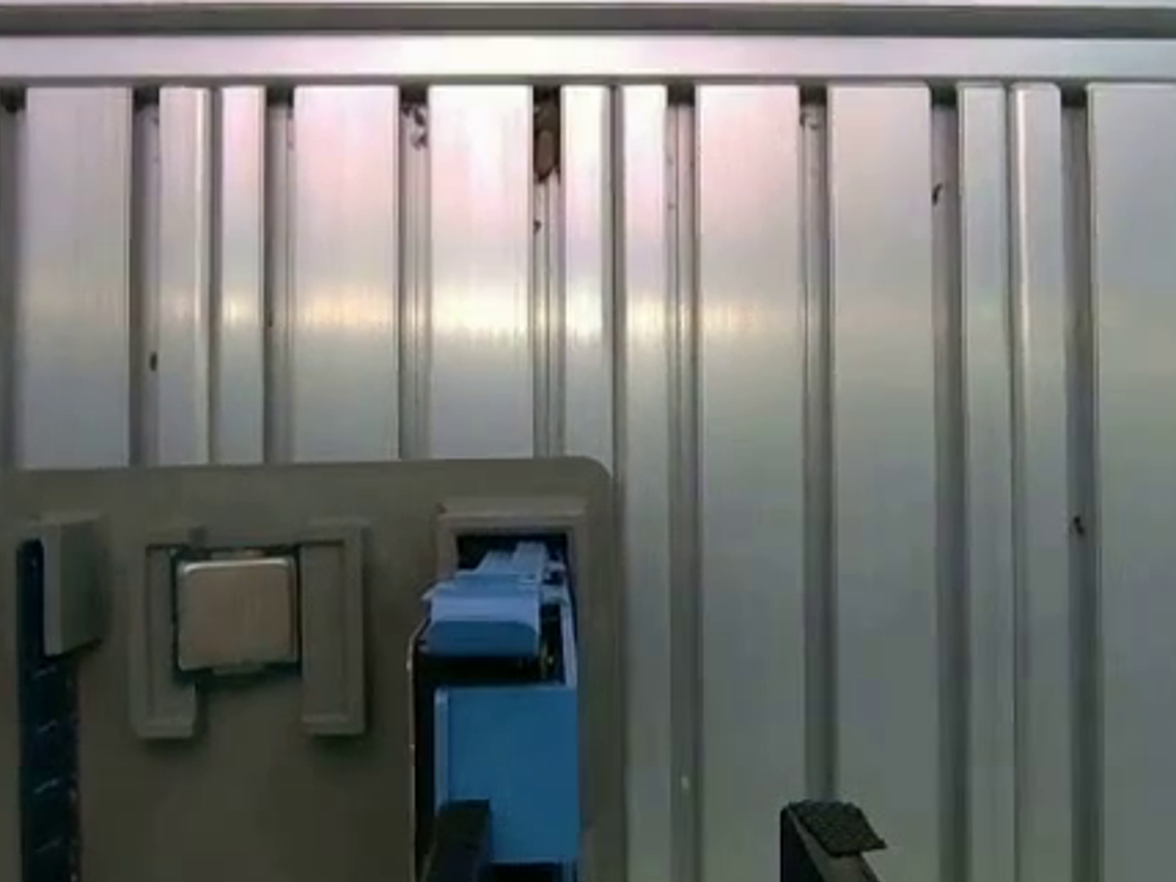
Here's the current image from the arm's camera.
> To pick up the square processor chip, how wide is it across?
Close to 3.3 centimetres.
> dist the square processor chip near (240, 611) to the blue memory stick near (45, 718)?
The distance is about 5.9 centimetres.
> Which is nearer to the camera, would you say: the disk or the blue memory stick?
The disk is in front.
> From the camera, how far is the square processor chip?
I'd estimate 30.3 centimetres.
